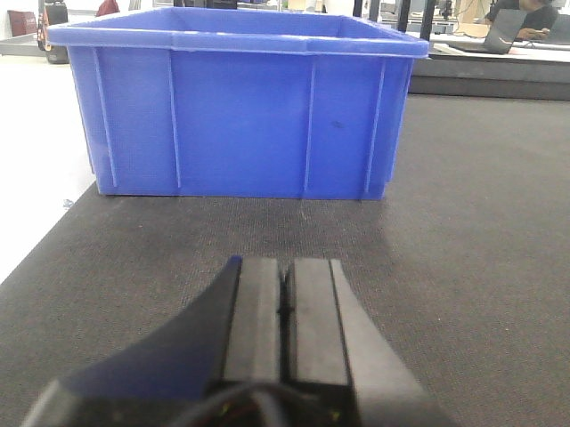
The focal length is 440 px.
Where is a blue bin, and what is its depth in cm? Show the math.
Position in the image: (205, 101)
Endpoints: (79, 99), (404, 106)
Size in pixels = √((404 - 79)² + (106 - 99)²) = 325 px
Physical size ≈ 32.0 cm
Depth = focal length × physical size / size in pixels = 440 × 32.0 / 325 = 43.3 cm
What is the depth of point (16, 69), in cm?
116.7
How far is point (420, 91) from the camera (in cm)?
104.5
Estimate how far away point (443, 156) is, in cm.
64.8
